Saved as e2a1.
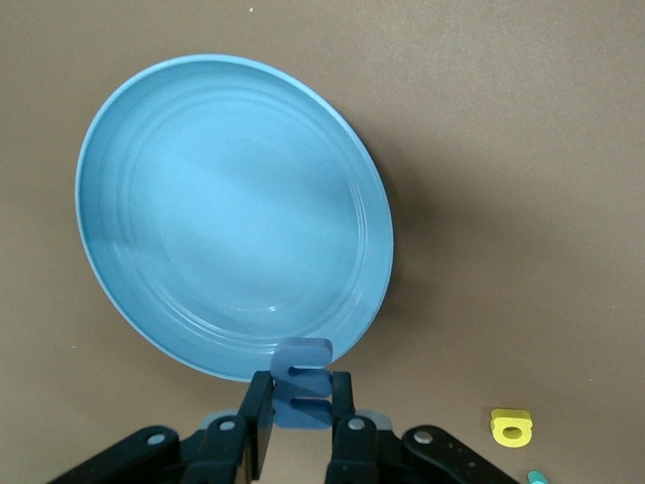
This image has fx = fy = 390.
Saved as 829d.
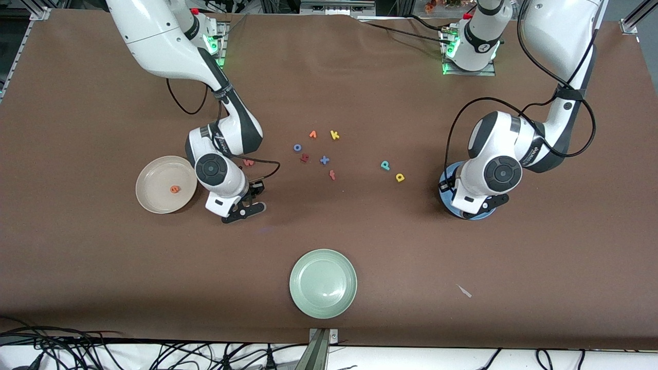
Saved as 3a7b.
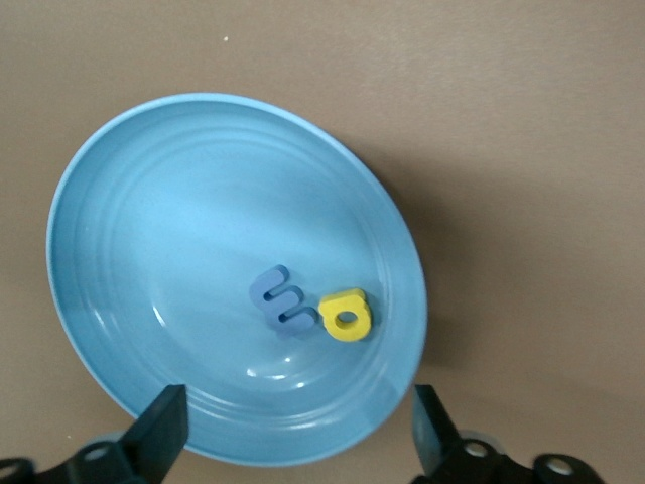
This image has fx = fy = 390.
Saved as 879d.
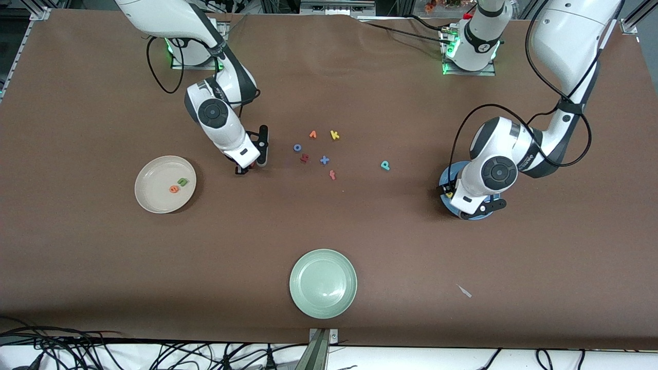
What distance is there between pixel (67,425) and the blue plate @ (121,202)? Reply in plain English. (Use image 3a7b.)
Pixel (67,425) and the blue plate @ (121,202) are 187 mm apart.
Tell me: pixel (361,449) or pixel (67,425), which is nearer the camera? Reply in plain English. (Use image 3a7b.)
Between pixel (361,449) and pixel (67,425), the one that comes first in depth is pixel (361,449).
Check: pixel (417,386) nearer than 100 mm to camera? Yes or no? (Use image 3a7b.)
No
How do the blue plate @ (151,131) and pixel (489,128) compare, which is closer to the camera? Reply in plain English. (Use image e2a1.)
Comparing the blue plate @ (151,131) and pixel (489,128), the smaller distance from the camera belongs to pixel (489,128).
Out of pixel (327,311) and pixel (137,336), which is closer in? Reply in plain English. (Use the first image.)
Between pixel (327,311) and pixel (137,336), the one more in the foreground is pixel (327,311).
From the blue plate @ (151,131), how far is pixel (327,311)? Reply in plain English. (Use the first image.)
Pixel (327,311) lies at a distance from the blue plate @ (151,131) of about 153 mm.
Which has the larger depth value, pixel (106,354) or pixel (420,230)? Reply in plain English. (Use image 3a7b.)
Between pixel (106,354) and pixel (420,230), the more distant from the lens is pixel (106,354).
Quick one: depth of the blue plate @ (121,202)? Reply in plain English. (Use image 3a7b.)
The z-distance from the camera to the blue plate @ (121,202) is 207 mm.
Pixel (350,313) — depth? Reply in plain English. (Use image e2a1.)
The photo places pixel (350,313) at a depth of 238 mm.
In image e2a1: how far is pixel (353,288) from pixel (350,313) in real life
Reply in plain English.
Straight-line distance, pixel (350,313) to pixel (353,288): 15 mm.
